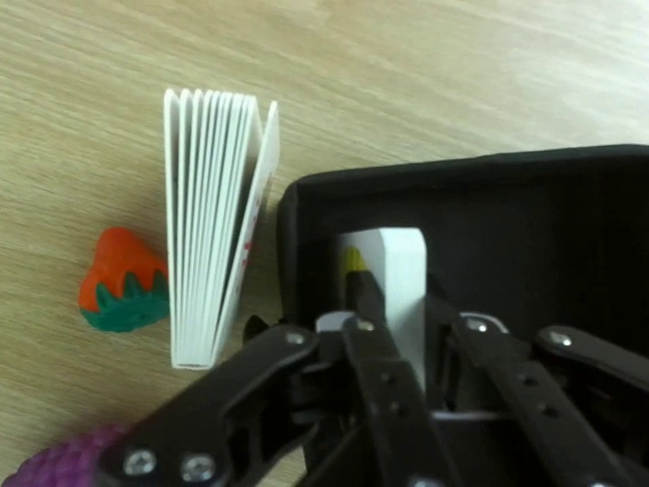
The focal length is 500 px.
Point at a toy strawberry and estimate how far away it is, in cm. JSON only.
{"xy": [124, 281], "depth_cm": 21.1}
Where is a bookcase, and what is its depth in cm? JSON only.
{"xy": [576, 251], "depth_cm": 25.9}
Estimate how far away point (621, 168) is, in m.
0.216
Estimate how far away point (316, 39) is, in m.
0.257
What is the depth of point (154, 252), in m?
0.255
